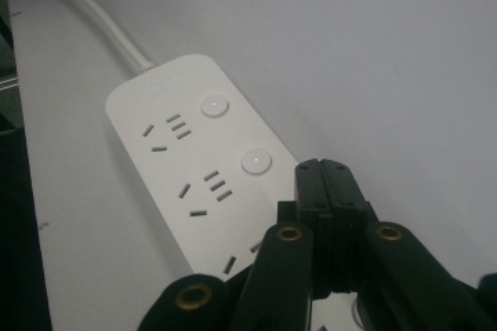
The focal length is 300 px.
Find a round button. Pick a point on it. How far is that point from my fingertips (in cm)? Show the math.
Where the fingertips would meet: pixel (310, 182), depth ≈ 11.2 cm
Round button: pixel (257, 162), depth ≈ 14.9 cm
Forward = object depth - fingertip depth = 14.9 - 11.2 = 3.7 cm
Right of the fingertips ≈ -2.3 cm
Down from the fingertips ≈ -0.8 cm
Total distance = √(forward² + right² + down²) = √(3.7² + (-2.3)² + (-0.8)²) = 4.4 cm
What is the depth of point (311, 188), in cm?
8.3
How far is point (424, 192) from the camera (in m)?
0.178
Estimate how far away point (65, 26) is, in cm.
23.6
